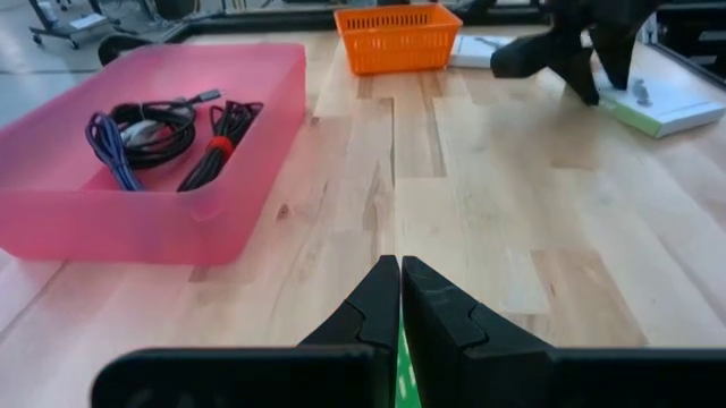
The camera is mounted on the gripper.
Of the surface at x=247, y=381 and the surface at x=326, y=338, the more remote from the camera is the surface at x=326, y=338.
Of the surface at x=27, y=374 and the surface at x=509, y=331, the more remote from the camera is the surface at x=27, y=374.
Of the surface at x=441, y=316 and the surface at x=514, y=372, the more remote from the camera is the surface at x=441, y=316.
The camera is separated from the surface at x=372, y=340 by 59 millimeters.
